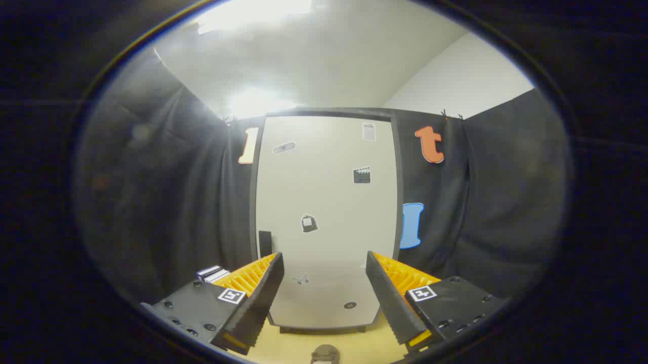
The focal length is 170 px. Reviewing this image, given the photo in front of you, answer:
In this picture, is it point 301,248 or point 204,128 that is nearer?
point 301,248

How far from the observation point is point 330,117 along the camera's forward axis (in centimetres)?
40.6

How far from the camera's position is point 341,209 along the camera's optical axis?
14.84 inches

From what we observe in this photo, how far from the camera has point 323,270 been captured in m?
0.358

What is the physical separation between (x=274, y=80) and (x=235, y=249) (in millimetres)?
2082

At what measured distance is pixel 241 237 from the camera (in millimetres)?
887

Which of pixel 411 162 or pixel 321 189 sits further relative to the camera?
pixel 411 162

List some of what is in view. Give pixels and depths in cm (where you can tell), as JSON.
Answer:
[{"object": "small dark handle", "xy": [265, 242], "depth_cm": 34.6}, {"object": "shoe", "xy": [325, 354]}]

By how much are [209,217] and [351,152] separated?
3.308 feet

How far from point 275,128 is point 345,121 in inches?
7.31

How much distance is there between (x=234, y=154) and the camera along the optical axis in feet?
3.315

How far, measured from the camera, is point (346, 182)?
0.385 m

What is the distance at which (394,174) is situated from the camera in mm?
396

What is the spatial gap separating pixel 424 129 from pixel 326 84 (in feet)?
4.960

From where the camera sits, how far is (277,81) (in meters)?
1.557

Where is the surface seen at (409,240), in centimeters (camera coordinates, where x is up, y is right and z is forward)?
(-32.2, 43.4, 77.4)

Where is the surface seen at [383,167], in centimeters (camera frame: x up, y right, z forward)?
(6.0, 13.8, 39.6)
